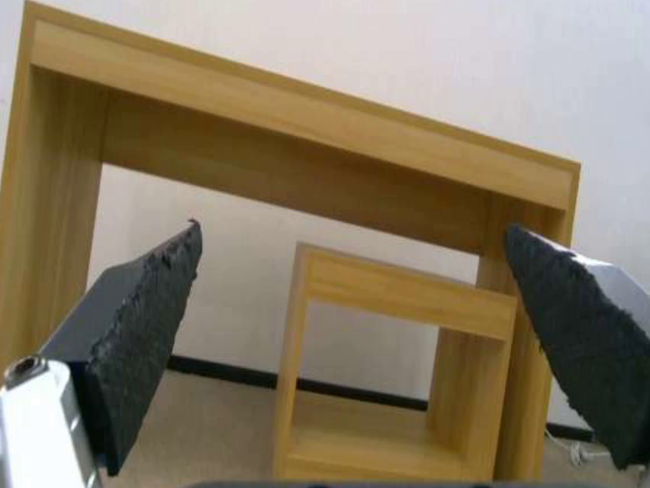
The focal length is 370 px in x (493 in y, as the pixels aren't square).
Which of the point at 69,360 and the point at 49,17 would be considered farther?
the point at 49,17

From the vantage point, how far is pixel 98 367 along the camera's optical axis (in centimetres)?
7.2

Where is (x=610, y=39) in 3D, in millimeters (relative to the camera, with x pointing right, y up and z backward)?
(1289, 693, -1652)

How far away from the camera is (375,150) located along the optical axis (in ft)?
2.92

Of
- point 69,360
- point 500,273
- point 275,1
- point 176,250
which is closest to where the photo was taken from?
point 69,360

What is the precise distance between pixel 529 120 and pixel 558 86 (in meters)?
0.18

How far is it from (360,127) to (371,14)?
0.79m

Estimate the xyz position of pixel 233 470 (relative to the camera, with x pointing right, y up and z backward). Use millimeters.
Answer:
(-241, -446, -969)

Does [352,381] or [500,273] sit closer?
[500,273]

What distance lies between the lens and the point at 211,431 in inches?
43.67

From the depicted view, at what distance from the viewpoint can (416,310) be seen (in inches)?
36.93

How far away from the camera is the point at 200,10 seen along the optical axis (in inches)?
55.62

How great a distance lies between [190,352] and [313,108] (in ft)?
3.05

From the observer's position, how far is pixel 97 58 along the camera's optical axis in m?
0.80

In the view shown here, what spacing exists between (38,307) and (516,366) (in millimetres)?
1260

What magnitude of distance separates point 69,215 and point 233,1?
2.783 feet

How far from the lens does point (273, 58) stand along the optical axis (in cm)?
145.2

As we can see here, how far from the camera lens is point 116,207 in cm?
140.0

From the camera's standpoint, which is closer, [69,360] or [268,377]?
[69,360]

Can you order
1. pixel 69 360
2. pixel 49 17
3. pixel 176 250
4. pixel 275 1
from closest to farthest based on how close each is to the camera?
1. pixel 69 360
2. pixel 176 250
3. pixel 49 17
4. pixel 275 1

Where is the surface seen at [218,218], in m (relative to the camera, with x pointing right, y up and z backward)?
(-0.418, 0.073, -1.456)

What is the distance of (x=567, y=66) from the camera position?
1626 millimetres

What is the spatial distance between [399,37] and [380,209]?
2.104 feet
